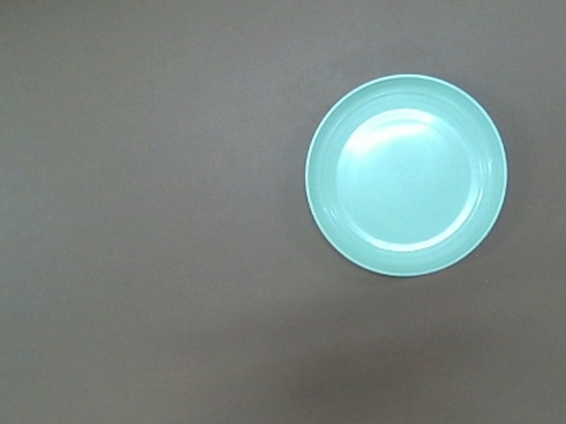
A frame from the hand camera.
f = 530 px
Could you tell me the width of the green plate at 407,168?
About 19.7 cm

